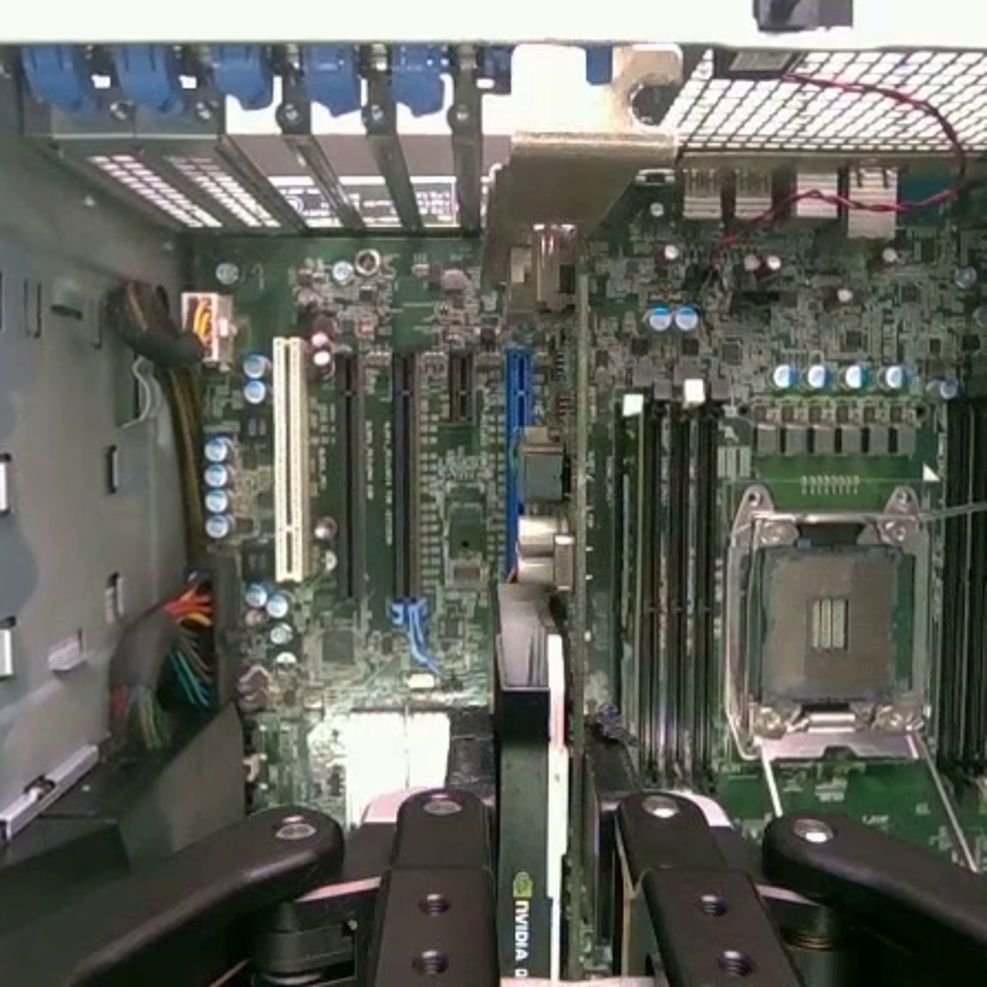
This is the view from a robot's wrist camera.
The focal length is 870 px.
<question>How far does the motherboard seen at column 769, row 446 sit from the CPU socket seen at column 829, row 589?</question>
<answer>about 2.3 inches</answer>
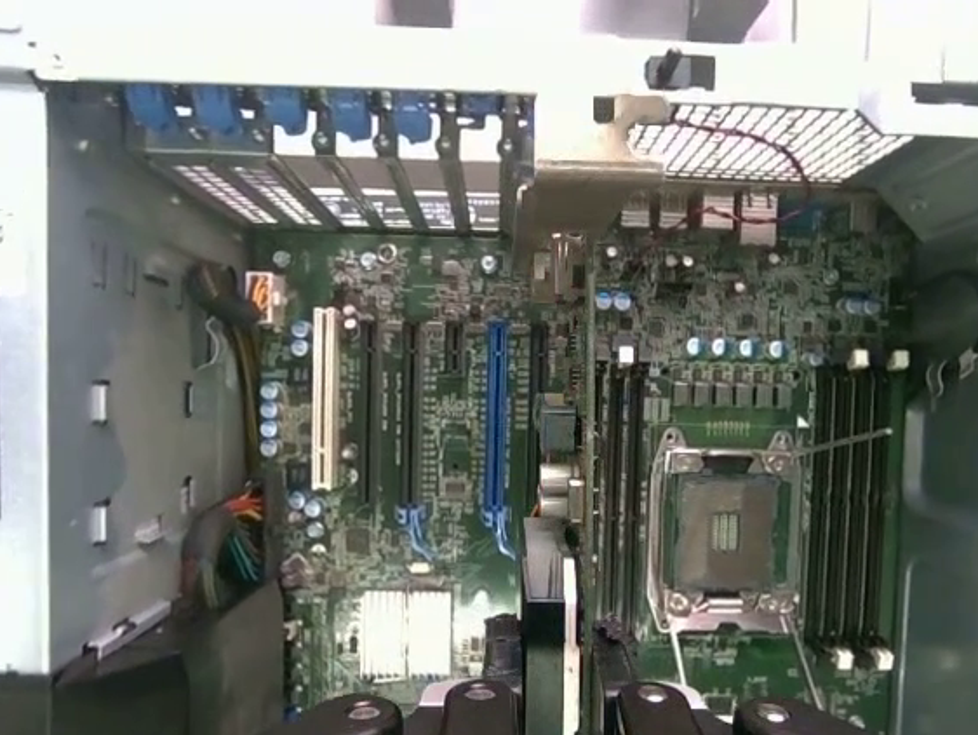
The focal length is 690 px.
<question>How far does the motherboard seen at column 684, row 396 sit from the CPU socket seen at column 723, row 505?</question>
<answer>about 2.3 inches</answer>
